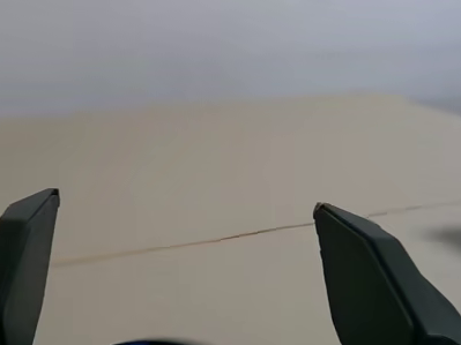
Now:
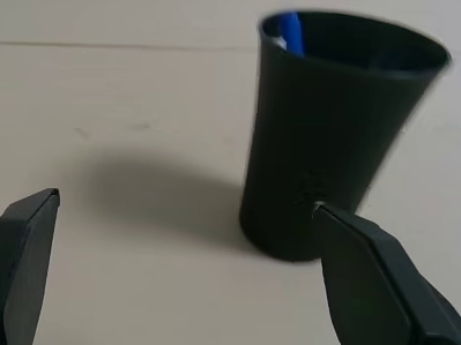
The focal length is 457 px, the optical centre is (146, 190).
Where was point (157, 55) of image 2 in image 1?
hidden
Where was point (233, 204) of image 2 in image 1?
out of view
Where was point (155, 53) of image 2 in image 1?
hidden
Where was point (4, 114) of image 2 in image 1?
out of view
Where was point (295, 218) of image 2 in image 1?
out of view
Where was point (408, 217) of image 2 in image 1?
out of view
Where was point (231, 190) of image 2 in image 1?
out of view
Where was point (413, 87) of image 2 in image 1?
out of view
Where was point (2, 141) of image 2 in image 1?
out of view
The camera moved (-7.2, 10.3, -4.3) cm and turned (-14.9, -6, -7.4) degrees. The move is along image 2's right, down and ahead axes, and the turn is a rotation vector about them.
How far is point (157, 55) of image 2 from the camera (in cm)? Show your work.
In image 1: hidden, so can't triangulate
Depth by eye ≈ 43.3 cm
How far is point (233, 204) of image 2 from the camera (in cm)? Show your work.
In image 1: out of view, so can't triangulate
Depth by eye ≈ 27.7 cm
